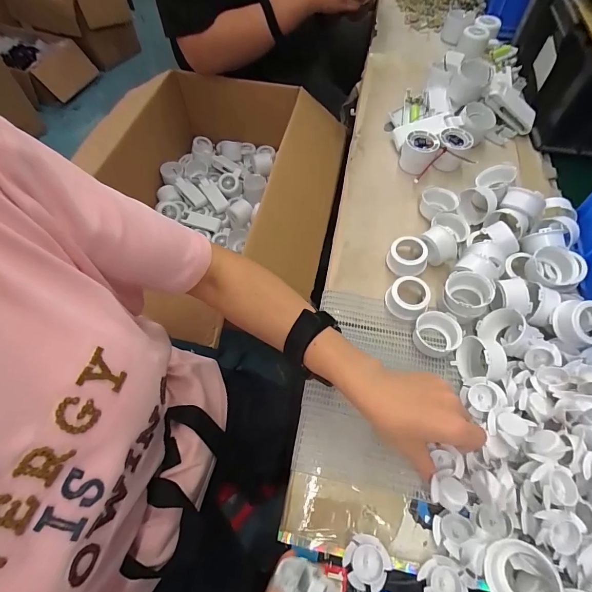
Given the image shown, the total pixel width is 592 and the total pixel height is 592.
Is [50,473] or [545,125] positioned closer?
[50,473]

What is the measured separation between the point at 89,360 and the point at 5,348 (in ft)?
0.140

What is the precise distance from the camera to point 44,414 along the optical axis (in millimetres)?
192

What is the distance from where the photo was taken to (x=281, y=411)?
1.878ft

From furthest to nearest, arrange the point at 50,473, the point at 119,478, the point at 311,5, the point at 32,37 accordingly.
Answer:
the point at 32,37, the point at 311,5, the point at 119,478, the point at 50,473

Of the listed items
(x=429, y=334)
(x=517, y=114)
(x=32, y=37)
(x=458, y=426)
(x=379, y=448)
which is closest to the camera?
(x=458, y=426)

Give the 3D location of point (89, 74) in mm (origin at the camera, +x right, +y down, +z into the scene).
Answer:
(-1185, -1273, 1976)

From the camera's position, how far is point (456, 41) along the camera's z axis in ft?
2.523

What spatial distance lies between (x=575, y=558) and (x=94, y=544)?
374mm

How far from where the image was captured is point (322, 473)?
350 millimetres

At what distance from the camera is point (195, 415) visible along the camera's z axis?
0.434m

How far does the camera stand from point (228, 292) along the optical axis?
0.350 m

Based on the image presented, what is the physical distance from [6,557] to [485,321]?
470 mm

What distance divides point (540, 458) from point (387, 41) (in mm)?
874

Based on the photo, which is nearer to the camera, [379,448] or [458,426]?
[458,426]

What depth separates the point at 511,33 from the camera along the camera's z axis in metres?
0.801

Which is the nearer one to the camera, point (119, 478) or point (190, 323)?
point (119, 478)

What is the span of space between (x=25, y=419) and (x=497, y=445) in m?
0.383

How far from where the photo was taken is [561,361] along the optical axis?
371mm

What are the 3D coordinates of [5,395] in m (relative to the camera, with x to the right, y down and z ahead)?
(-0.148, 0.051, 0.176)

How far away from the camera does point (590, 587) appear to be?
283 mm

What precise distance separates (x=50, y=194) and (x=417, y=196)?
494 mm

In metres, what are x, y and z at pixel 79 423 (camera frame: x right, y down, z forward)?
(-0.131, 0.078, 0.209)
